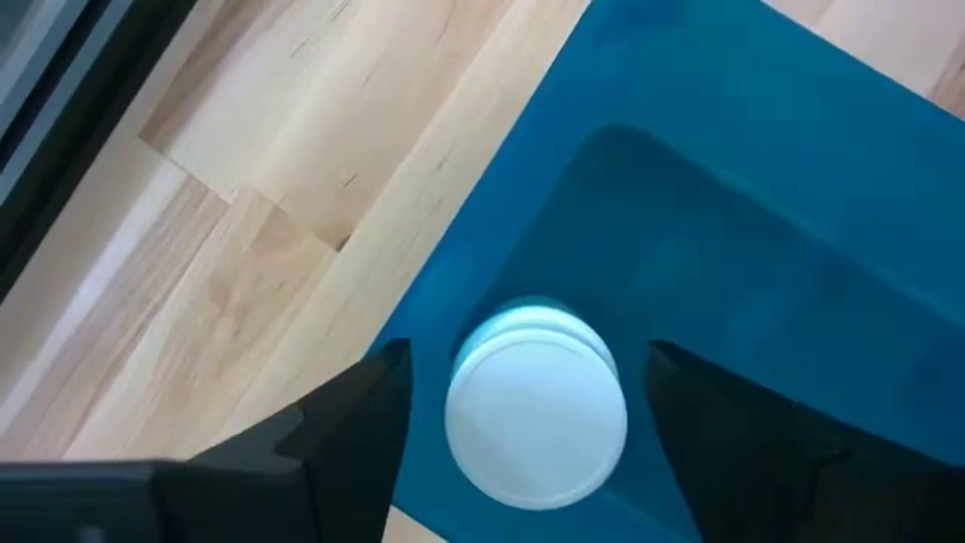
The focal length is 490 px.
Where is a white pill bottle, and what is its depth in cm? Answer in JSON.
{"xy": [539, 408], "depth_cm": 9.2}
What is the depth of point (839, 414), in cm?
15.5
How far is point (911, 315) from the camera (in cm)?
15.3
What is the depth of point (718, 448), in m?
0.078
